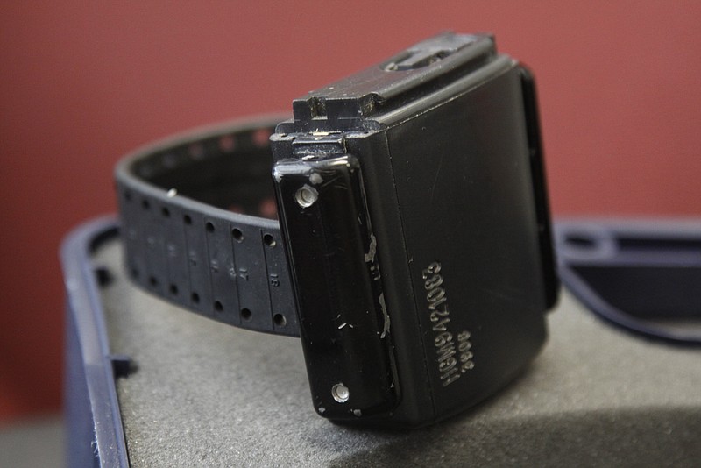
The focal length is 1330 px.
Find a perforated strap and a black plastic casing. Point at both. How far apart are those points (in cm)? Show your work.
Perforated strap: at (206, 230), depth ≈ 33.8 cm
Black plastic casing: at (418, 230), depth ≈ 30.6 cm
Difference in the image plane ≈ 5.2 cm
Depth difference = 33.8 − 30.6 = 3.2 cm
Total distance = √(difference in the image plane² + depth difference²) = √(5.2² + 3.2²) = 6.1 cm
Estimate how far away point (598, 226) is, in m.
0.479
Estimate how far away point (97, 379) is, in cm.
34.7
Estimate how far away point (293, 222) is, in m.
0.293
